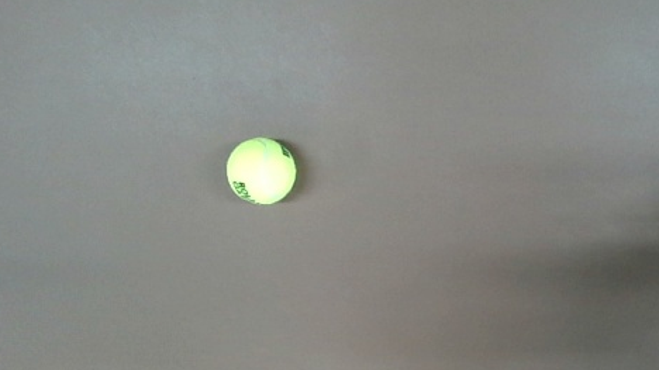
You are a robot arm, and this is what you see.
Query: Estimate the distance between the camera and the tennis ball near (x=259, y=165). In cm, please.
Result: approximately 53 centimetres
Query: How wide is the tennis ball near (x=259, y=165), for grasping purposes (cm)?
Result: approximately 7 centimetres
